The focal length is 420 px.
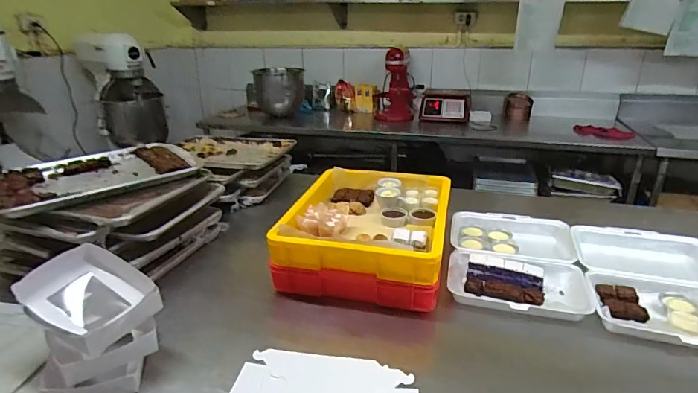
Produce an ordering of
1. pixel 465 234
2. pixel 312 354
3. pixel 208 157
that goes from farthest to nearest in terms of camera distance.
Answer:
pixel 208 157, pixel 465 234, pixel 312 354

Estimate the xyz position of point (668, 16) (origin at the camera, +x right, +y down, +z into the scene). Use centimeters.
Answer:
(156.5, -88.0, 206.8)

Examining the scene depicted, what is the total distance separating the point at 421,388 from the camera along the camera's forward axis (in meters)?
0.67

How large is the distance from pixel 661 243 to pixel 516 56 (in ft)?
6.29

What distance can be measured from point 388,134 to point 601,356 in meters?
2.23

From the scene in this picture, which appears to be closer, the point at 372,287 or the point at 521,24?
the point at 372,287

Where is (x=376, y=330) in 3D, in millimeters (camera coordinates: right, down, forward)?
(54, 259, 818)

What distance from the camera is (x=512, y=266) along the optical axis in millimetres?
931

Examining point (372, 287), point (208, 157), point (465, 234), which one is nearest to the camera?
point (372, 287)

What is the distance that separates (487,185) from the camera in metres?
2.27

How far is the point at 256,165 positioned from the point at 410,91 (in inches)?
63.56

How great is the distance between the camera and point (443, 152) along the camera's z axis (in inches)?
103.81

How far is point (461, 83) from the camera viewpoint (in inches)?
110.06

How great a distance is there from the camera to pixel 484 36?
8.626ft

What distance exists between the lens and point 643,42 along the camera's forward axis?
221.7cm

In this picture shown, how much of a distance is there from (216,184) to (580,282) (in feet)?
3.04

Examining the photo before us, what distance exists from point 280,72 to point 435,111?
100.7 centimetres

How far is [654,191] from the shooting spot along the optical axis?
2.12 metres

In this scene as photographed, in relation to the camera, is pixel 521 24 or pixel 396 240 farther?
pixel 521 24

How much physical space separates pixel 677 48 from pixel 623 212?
0.90 meters

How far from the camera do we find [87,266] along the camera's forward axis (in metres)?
0.79

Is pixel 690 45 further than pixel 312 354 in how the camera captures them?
Yes

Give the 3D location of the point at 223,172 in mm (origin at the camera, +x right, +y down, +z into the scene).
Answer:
(-402, -77, 1352)
